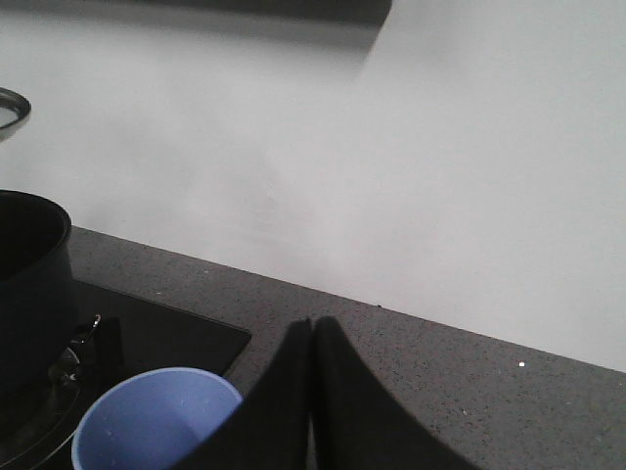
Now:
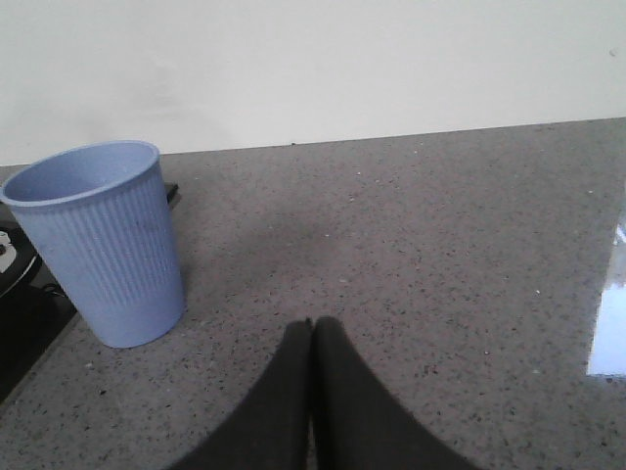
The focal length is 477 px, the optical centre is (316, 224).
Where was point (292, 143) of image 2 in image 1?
[378, 305]
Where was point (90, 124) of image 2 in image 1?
[186, 223]
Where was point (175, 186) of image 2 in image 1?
[248, 336]
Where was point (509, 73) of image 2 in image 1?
out of view
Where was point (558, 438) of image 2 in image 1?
out of view
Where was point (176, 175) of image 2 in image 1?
[252, 312]
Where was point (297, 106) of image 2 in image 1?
[394, 273]
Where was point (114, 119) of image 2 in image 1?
[210, 227]
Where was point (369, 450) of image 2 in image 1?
on the gripper
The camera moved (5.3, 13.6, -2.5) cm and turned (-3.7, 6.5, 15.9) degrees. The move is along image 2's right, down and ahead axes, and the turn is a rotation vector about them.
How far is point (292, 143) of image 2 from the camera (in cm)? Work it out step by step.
Same point in image 1: (378, 305)
Lens distortion: small
With the camera's turn undone = (378, 305) rotated by (3.7, -6.5, -15.9) degrees = (339, 261)
Parallax in y = 261 − 143 = 118 px
Pixels from centre = 261 − 224 = 37 px
Depth = (focal length × move down − pixels from centre × move ahead) / parallax = (477 × 13.6 − 37 × (-2.5)) / 118 = (6487.2 − (-92.5)) / 118 = 6579.7 / 118 = 55.8 cm
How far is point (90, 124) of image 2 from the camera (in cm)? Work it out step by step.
Same point in image 1: (186, 223)
Lens distortion: small
With the camera's turn undone = (186, 223) rotated by (3.7, -6.5, -15.9) degrees = (127, 237)
Parallax in y = 237 − 124 = 113 px
Pixels from centre = 237 − 224 = 13 px
Depth = (focal length × move down − pixels from centre × move ahead) / parallax = (477 × 13.6 − 13 × (-2.5)) / 113 = (6487.2 − (-32.5)) / 113 = 6519.7 / 113 = 57.7 cm
